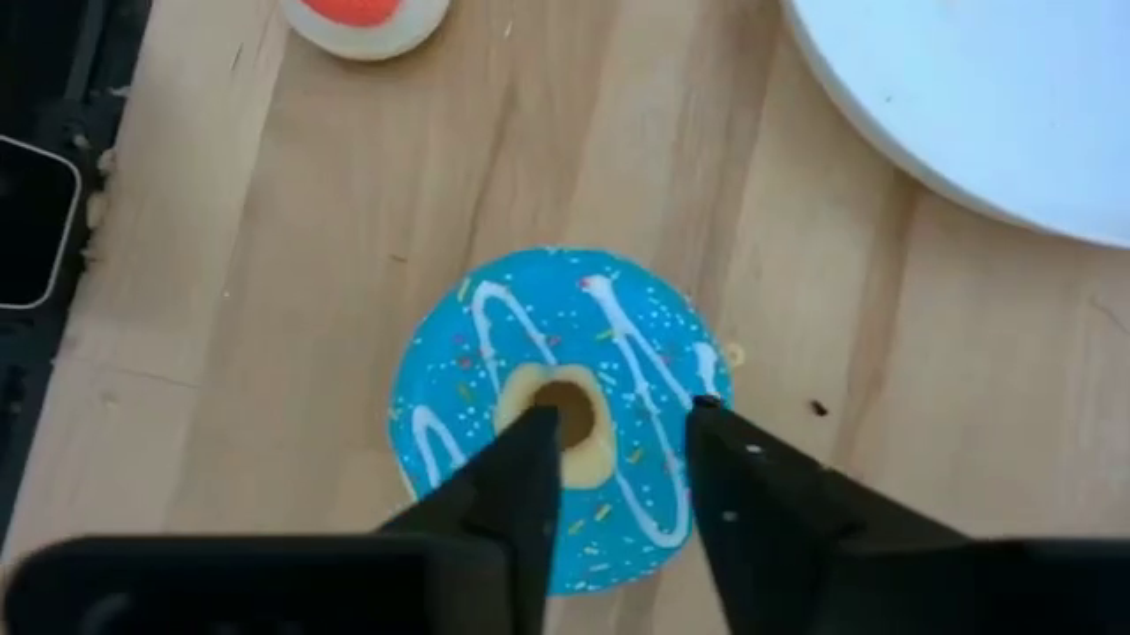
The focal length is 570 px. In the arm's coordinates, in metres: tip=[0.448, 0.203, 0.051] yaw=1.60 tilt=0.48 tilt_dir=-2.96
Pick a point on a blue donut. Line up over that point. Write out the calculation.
Blue donut: pixel (551, 307)
Where the gripper would land: (622, 412)
Offset right in the image ≈ -0.015 m
Offset up in the image ≈ 0.023 m
Image right, in the arm's axes = (cos(yaw), sin(yaw)) = (cos(1.60), sin(1.60)) = (-0.029, 1.000)
Image up, in the arm's axes = (-sin(yaw), cos(yaw)) = (-1.000, -0.029)
Move = offset right * image right + offset up * image up = -0.015 * (-0.029, 1.000) + 0.023 * (-1.000, -0.029) = (-0.023, -0.016) m
Goal = tip + move = (0.448, 0.203) + (-0.023, -0.016) = (0.425, 0.187) m
Length of the move = sqrt((-0.023)^2 + (-0.016)^2) = 0.028 m
Lined up before moving (within 0.02 m)? 0.028 >= 0.02, so no
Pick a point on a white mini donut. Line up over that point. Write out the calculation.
White mini donut: pixel (355, 43)
Where the gripper would land: (622, 412)
Offset right in the image ≈ -0.070 m
Offset up in the image ≈ 0.097 m
Image right, in the arm's axes = (cos(yaw), sin(yaw)) = (cos(1.60), sin(1.60)) = (-0.029, 1.000)
Image up, in the arm's axes = (-sin(yaw), cos(yaw)) = (-1.000, -0.029)
Move = offset right * image right + offset up * image up = -0.070 * (-0.029, 1.000) + 0.097 * (-1.000, -0.029) = (-0.095, -0.073) m
Goal = tip + move = (0.448, 0.203) + (-0.095, -0.073) = (0.353, 0.130) m
Length of the move = sqrt((-0.095)^2 + (-0.073)^2) = 0.120 m
Lined up before moving (within 0.02 m)? 0.120 >= 0.02, so no
